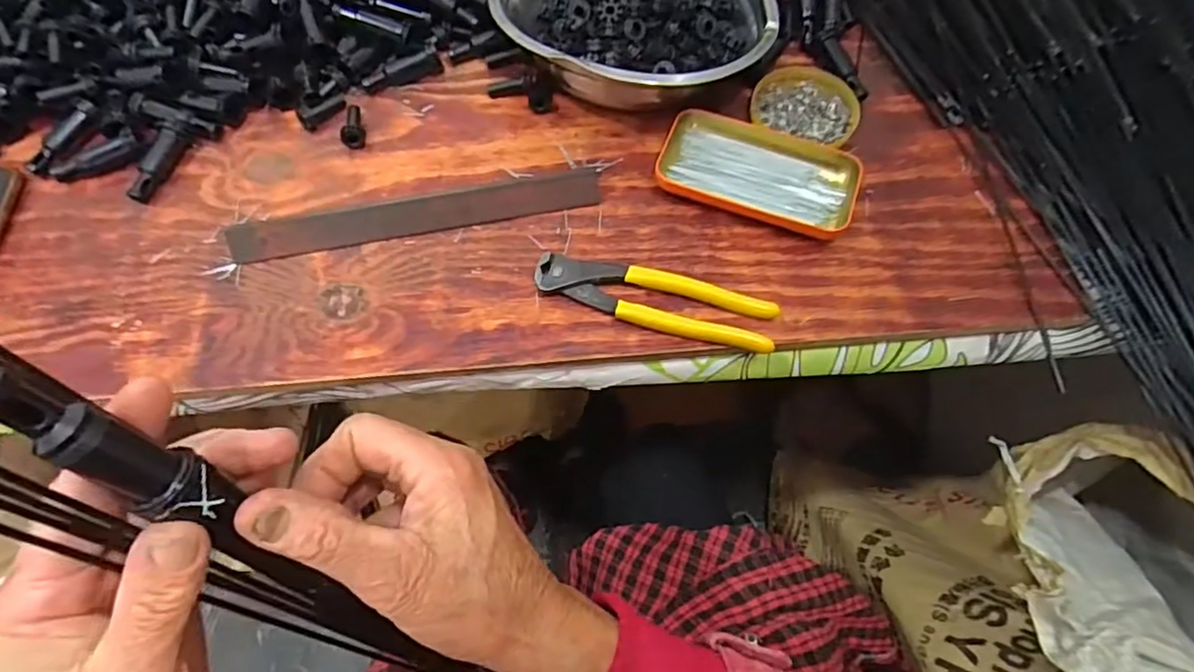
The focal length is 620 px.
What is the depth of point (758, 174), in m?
0.45
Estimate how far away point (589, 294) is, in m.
0.41
